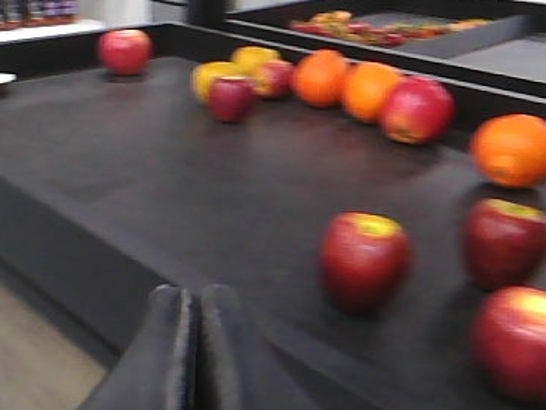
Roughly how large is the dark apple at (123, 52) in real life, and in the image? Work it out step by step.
True size ≈ 9.9 cm
Edge pixels: (98, 52), (150, 52)
Apparent size = 150 - 98 = 52 px
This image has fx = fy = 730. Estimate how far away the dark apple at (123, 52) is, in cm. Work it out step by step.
Distance from the camera = focal length * true size / apparent size = 730 * 9.9 / 52 = 139.0 cm
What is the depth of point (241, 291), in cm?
67.0
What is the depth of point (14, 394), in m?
0.99
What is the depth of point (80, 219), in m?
0.65
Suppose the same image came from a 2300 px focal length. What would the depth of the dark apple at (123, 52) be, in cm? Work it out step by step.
Distance from the camera = focal length * true size / apparent size = 2300 * 9.9 / 52 = 437.9 cm
